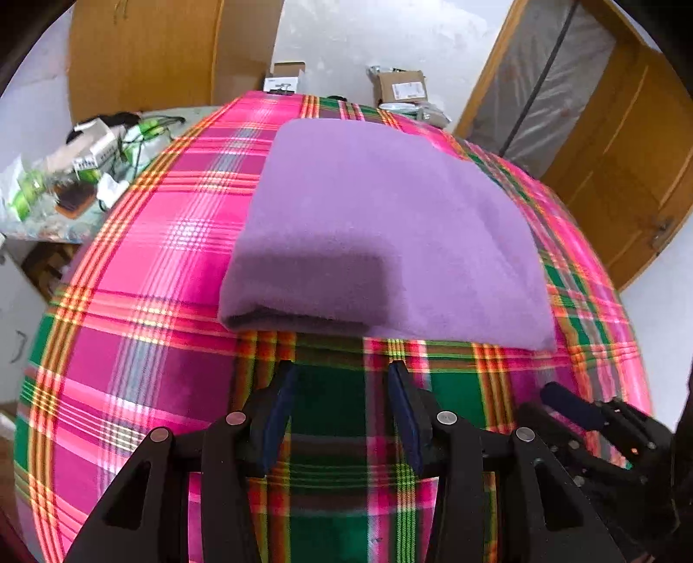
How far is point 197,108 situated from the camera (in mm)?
575

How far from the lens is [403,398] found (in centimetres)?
9.1

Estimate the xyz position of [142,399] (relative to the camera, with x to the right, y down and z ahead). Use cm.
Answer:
(-10.2, 5.1, 9.8)

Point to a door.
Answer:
(614, 173)

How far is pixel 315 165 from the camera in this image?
155 millimetres

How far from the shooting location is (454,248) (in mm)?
154

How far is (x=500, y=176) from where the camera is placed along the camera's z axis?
1.262ft

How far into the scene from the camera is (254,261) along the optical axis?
0.115 metres

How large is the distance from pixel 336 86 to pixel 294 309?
1.311m

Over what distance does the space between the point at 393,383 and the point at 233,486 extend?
0.253ft

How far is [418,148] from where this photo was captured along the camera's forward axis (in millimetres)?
205

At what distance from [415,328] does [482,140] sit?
173.7 cm

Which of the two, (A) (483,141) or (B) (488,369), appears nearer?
(B) (488,369)

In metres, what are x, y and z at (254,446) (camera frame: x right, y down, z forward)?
(-0.027, 0.044, 0.066)

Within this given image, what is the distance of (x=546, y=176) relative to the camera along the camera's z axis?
1304 millimetres

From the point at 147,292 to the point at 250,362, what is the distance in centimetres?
8.1

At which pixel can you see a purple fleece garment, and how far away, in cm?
(381, 234), 13.4 cm

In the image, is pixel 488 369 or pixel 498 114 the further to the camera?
pixel 498 114

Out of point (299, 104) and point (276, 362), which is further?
point (299, 104)

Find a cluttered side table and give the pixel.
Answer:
(65, 182)
